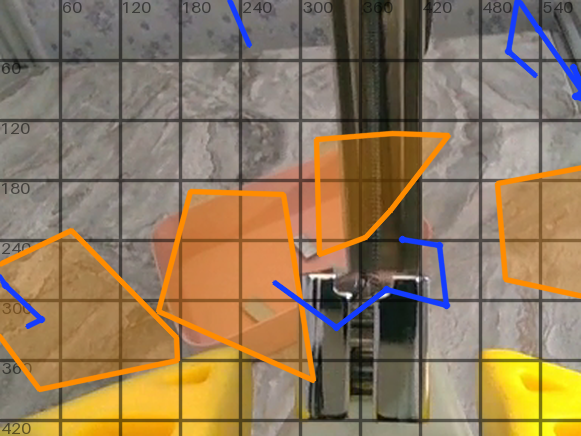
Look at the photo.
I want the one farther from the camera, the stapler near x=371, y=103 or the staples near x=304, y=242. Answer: The staples
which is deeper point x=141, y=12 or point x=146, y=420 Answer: Point x=141, y=12
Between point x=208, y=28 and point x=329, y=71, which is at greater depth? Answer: Point x=208, y=28
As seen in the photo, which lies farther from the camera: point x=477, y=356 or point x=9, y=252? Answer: Point x=9, y=252
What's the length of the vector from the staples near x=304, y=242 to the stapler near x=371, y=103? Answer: 38.3 centimetres
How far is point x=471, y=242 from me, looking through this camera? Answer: 44.5 centimetres
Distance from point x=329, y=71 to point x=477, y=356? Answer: 38.7 centimetres
